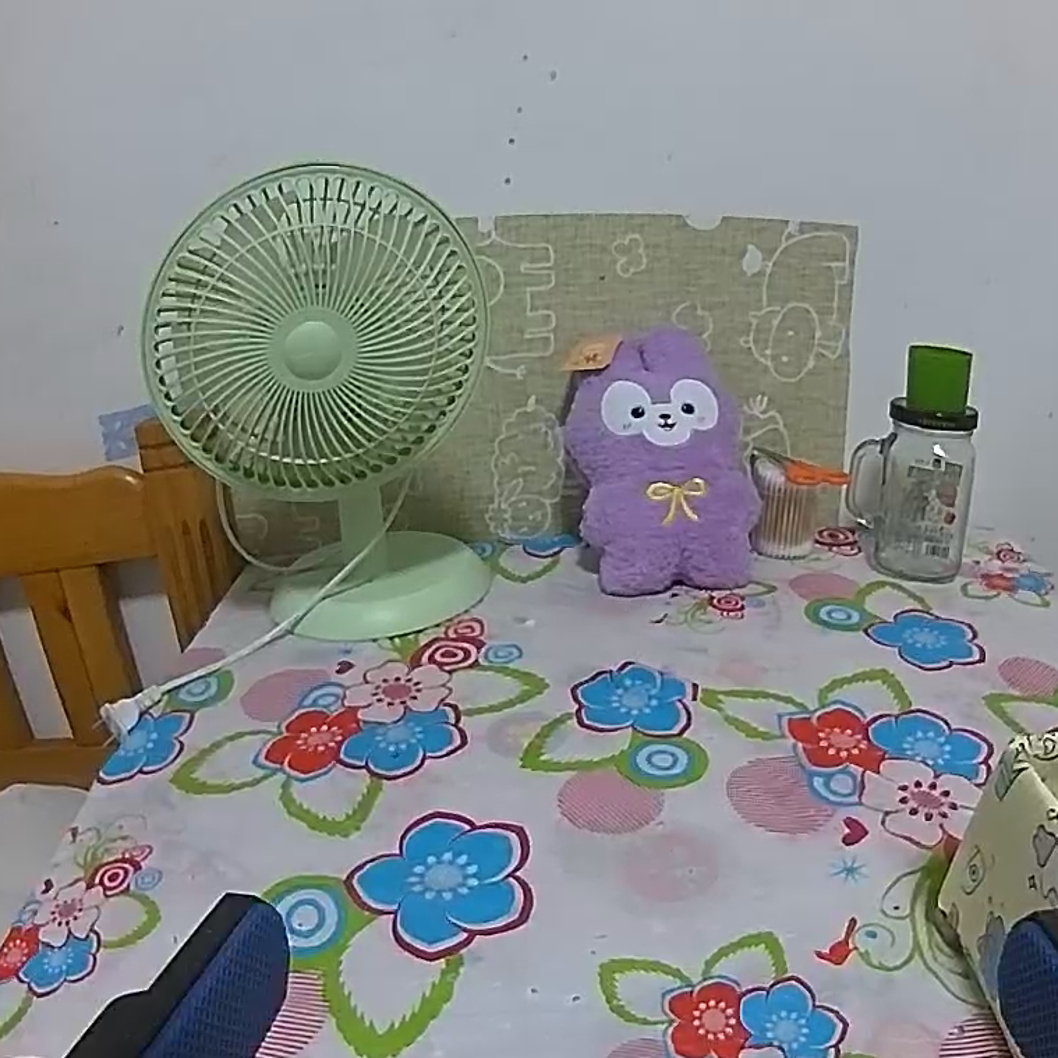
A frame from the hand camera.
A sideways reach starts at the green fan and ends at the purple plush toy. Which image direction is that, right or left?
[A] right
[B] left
A
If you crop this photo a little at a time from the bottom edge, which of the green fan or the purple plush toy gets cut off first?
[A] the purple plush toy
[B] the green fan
A
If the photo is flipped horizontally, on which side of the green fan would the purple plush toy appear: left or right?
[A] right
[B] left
B
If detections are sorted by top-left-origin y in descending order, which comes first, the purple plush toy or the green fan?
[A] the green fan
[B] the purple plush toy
B
